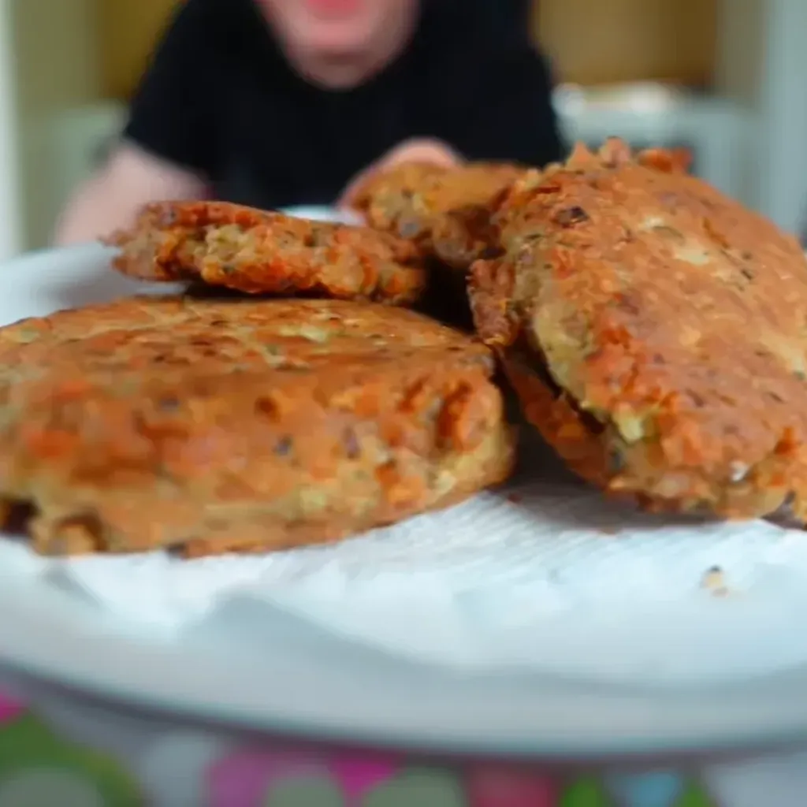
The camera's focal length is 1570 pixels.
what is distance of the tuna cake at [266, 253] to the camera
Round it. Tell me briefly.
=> Looks like 37 centimeters.
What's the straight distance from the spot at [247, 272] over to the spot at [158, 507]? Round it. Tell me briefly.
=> I get 7 centimeters.
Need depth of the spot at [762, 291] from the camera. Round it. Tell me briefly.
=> Maybe 37 centimeters.
